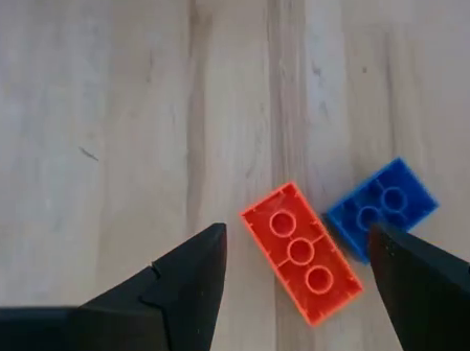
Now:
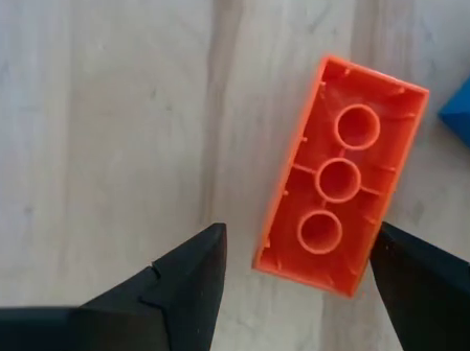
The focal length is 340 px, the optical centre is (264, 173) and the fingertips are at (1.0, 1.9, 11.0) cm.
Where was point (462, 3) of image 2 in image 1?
[334, 153]
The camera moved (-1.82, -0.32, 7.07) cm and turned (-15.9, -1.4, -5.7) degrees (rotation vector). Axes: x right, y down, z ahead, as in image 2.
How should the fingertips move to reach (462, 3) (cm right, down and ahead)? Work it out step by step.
Match in image 1: (334, 153)
Lens distortion: small
With the camera's turn undone = (334, 153) rotated by (15.9, 1.4, 5.7) degrees = (353, 62)
Disparity in x = 353 - 462 = -109 px
Pixels from centre = 353 - 264 = 89 px
Depth = (focal length · move right - pixels from centre · move ahead) / disparity = (340 · (-1.82) - 89 · 7.07) / (-109) = (-618.8 - 629.23) / (-109) = -1248.03 / (-109) = 11.4 cm
Right of the camera = (x - centre x) · depth / focal length = (462 - 264) · 11.4 / 340 = 6.6 cm
Down from the camera = (y - centre y) · depth / focal length = (3 - 173) · 11.4 / 340 = -5.7 cm
Offset = (right, down, depth) - fingertips = (6.6, -5.7, 11.4) - (1.0, 1.9, 11.0) = (5.6, -7.6, 0.4) cm
If I closed now, would that point be between the fingertips? no
